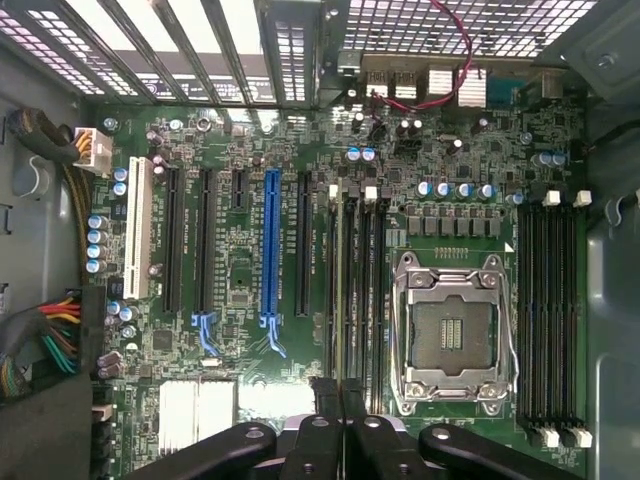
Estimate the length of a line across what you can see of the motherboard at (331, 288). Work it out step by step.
Actual size ≈ 30.7 cm
Endpoints: (107, 290), (584, 286)
Size in pixels = √((584 − 107)² + (290 − 286)²) = 477 px
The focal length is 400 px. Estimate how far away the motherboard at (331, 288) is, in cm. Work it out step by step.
Depth = focal length × actual size / size in pixels = 400 × 30.7 / 477 = 25.7 cm
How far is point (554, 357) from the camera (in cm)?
25.0
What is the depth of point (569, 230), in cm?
25.4
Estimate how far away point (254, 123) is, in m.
0.255
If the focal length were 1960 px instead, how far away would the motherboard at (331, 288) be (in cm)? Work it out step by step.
Depth = focal length × actual size / size in pixels = 1960 × 30.7 / 477 = 126.1 cm
